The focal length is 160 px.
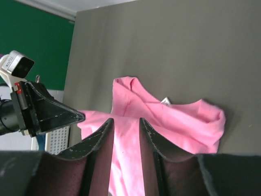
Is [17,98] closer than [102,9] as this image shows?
Yes

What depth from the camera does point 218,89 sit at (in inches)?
8.26

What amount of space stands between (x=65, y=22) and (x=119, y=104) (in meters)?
0.485

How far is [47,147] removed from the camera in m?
0.537

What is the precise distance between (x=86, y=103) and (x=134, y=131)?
0.271m

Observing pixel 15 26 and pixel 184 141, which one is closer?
pixel 184 141

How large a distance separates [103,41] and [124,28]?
0.305 ft

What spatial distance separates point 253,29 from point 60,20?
2.100 ft

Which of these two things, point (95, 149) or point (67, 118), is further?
point (67, 118)

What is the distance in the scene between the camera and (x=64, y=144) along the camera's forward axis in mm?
588

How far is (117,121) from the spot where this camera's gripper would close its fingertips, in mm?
141

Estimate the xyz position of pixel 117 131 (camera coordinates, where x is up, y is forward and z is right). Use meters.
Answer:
(-0.056, 0.282, -0.023)

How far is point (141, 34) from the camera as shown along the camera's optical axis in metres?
0.325

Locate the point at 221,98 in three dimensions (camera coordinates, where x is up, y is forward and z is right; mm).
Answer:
(1, 206, 119)

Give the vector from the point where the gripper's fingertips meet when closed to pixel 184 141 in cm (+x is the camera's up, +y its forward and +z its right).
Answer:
(-3.7, 6.7, 7.8)

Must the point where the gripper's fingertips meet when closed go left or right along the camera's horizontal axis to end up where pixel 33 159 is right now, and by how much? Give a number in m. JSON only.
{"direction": "left", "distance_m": 0.016}

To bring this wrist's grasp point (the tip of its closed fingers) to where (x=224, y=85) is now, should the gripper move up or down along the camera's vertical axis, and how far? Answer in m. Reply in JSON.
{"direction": "up", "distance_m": 0.039}

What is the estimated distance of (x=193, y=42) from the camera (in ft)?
0.788

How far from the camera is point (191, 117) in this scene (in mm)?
212

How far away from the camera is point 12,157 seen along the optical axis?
33 millimetres

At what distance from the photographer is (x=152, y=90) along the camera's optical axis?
29.7 centimetres

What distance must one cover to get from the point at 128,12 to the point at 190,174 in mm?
388

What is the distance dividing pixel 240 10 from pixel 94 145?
23.3cm

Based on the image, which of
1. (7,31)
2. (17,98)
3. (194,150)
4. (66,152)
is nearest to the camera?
(66,152)

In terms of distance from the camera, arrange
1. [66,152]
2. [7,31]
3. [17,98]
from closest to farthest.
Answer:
[66,152] < [17,98] < [7,31]

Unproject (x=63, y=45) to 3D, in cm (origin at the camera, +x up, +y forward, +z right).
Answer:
(21.9, 64.1, -27.3)

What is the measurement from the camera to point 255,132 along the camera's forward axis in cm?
17.8
